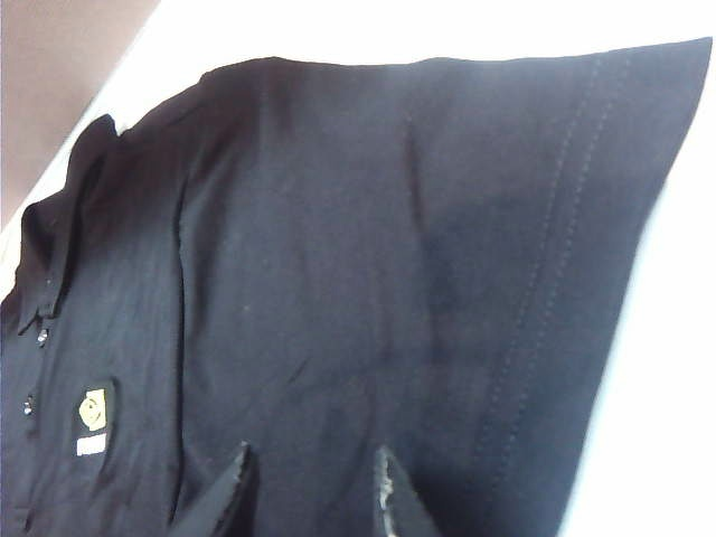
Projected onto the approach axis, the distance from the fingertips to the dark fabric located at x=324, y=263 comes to 6.9 cm.
